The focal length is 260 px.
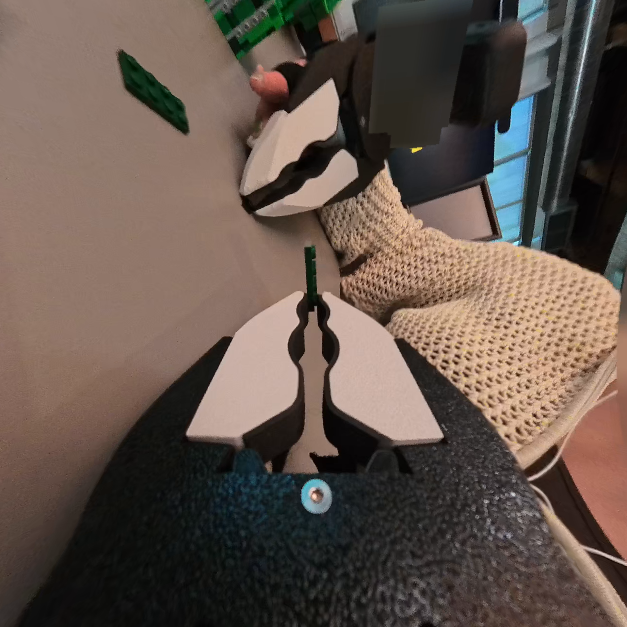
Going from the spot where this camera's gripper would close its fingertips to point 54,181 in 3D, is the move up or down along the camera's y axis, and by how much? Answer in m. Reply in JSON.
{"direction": "up", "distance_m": 0.030}

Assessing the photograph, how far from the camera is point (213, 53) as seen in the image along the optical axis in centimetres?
19.4

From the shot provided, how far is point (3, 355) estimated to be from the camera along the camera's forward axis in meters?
0.060

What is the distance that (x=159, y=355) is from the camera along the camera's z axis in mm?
95

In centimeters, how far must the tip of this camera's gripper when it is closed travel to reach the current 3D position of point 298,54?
66.7

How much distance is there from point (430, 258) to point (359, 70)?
0.232 metres

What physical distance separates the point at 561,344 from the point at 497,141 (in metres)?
4.813

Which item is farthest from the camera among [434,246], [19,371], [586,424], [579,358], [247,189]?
[434,246]

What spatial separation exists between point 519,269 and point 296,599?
1.162 ft

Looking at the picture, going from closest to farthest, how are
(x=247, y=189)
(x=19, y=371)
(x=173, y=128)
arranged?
(x=19, y=371)
(x=173, y=128)
(x=247, y=189)

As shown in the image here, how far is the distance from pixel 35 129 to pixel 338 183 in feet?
0.558

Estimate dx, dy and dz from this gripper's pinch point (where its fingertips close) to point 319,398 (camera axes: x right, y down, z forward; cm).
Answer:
(0.5, 7.9, 7.0)

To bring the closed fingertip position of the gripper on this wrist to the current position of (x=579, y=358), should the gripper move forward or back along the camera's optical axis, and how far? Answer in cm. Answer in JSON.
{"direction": "forward", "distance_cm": 8.5}

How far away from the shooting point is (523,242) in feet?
15.272

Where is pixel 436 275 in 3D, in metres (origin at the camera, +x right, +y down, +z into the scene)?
(0.160, -0.049, 0.342)

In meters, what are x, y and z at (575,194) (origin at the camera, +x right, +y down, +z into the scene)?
(3.542, -1.606, 3.560)

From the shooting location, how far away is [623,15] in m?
2.409

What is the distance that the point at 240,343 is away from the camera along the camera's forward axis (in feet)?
0.303

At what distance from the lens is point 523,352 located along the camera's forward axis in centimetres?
23.5

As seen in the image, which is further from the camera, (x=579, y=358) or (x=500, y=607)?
(x=579, y=358)

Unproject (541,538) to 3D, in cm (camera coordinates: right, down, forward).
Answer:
(4.1, 4.1, 4.8)

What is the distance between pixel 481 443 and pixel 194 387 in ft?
0.249

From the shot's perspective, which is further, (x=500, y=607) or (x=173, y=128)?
(x=173, y=128)

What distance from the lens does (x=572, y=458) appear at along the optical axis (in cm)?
19.0

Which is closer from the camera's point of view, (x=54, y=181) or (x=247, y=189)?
(x=54, y=181)

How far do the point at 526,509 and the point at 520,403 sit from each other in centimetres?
20.4

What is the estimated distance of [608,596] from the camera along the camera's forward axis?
0.438ft
